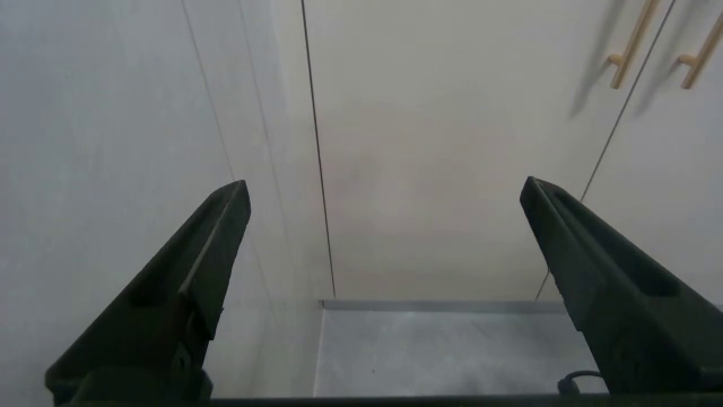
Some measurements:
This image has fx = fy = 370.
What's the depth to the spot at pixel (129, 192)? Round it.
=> 16 centimeters
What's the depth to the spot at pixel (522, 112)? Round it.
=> 46 centimeters
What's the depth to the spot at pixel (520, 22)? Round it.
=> 39 centimeters
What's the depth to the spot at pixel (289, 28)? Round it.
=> 39 centimeters
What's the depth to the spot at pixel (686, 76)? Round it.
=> 42 centimeters
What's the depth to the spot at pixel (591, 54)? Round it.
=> 42 centimeters
